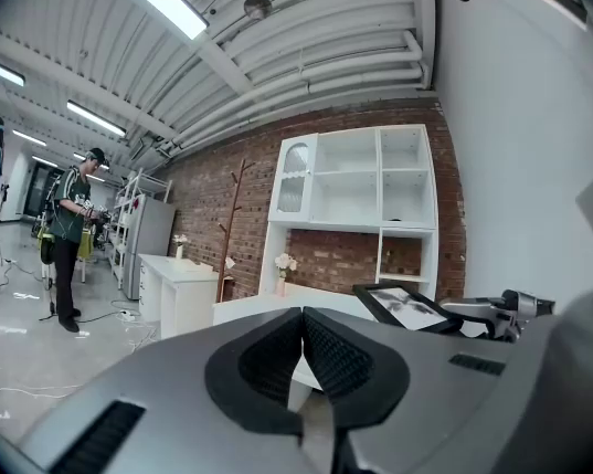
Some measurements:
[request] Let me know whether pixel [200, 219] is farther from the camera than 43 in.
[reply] Yes
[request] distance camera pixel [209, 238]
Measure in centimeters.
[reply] Close to 191.1 cm.
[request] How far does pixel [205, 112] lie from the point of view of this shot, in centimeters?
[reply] Roughly 198.6 cm from the viewpoint.
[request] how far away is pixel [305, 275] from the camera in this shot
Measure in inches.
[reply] Pixel [305, 275] sits about 51.3 in away.
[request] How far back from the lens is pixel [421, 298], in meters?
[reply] 0.249 m.
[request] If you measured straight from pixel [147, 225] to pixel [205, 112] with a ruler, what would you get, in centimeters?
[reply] Around 193.4 cm, point to point.
